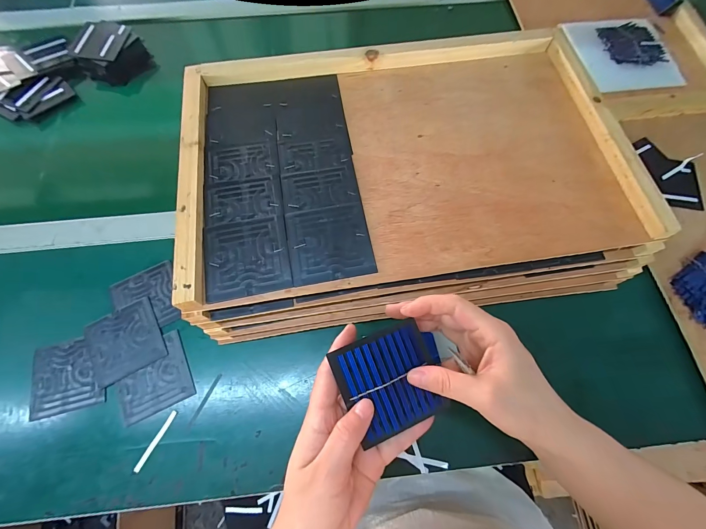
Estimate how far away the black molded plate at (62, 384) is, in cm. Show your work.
Edge pixels: (29, 411), (105, 389)
Actual size ~ 9.1 cm
Size in the image = sqrt((105 - 29)**2 + (411 - 389)**2) = 79 px
Focal length ~ 310 px
Depth = focal length * actual size / size in the image = 310 * 9.1 / 79 = 35.7 cm
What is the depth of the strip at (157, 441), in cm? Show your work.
Edge pixels: (176, 410), (133, 473)
Actual size ~ 8.2 cm
Size in the image = sqrt((176 - 133)**2 + (473 - 410)**2) = 76 px
Depth = focal length * actual size / size in the image = 310 * 8.2 / 76 = 33.4 cm
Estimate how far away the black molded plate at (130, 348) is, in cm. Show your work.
Edge pixels: (91, 359), (159, 325)
Actual size ~ 9.0 cm
Size in the image = sqrt((159 - 91)**2 + (359 - 325)**2) = 76 px
Depth = focal length * actual size / size in the image = 310 * 9.0 / 76 = 36.7 cm
